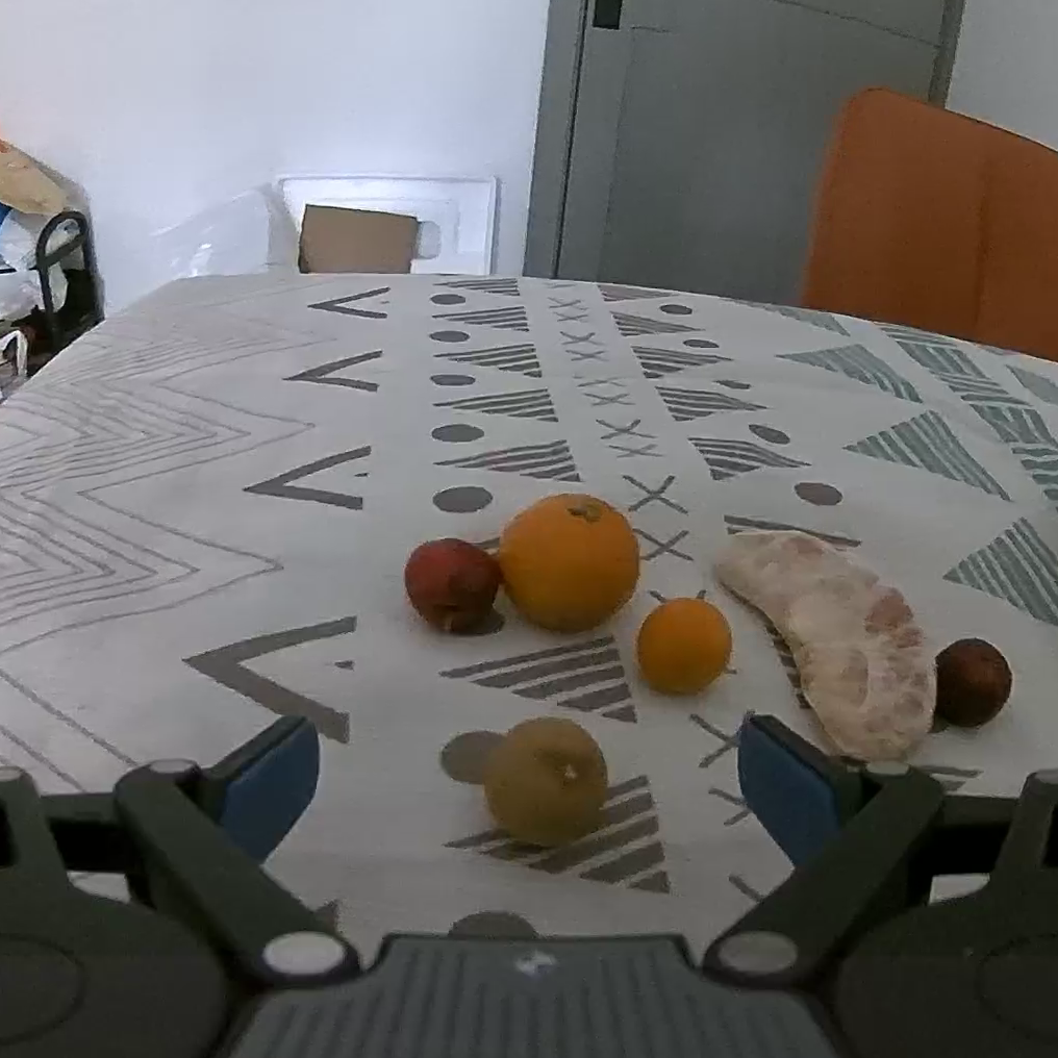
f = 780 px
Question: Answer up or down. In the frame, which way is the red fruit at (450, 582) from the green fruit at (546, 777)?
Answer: up

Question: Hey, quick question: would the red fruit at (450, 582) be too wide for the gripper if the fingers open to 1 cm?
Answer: yes

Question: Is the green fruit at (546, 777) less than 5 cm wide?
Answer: yes

